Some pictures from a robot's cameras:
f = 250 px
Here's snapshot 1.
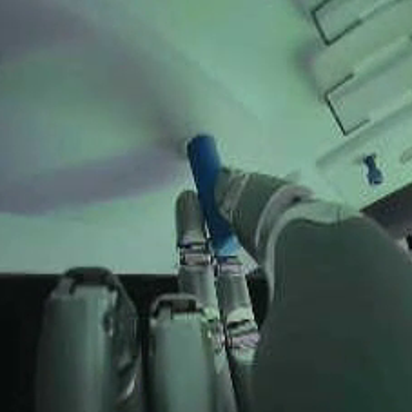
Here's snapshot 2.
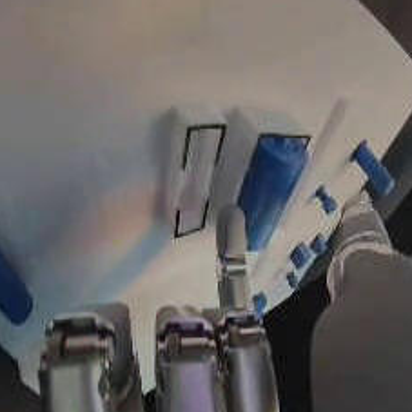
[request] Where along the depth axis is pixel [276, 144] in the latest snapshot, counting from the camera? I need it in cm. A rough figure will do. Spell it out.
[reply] Twelve centimetres
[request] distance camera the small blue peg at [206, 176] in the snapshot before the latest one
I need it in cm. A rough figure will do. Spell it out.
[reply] Thirteen centimetres
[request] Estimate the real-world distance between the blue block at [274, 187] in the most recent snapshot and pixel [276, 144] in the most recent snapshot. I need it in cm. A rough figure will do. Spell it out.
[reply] Two centimetres
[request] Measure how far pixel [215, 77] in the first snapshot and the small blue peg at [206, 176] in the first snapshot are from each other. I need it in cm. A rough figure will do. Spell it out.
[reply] Four centimetres
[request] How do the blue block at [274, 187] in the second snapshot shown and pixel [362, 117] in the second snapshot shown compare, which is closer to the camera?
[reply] The blue block at [274, 187] in the second snapshot shown
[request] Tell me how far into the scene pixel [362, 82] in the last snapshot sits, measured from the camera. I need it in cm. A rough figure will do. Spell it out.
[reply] Sixteen centimetres
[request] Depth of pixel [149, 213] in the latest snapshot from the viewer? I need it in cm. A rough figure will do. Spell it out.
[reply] Fourteen centimetres
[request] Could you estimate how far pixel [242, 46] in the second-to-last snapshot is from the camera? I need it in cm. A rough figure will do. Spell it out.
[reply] Eleven centimetres
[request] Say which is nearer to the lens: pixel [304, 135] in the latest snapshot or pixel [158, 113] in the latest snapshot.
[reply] Pixel [158, 113] in the latest snapshot
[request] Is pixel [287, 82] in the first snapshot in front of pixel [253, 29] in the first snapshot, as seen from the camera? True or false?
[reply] False
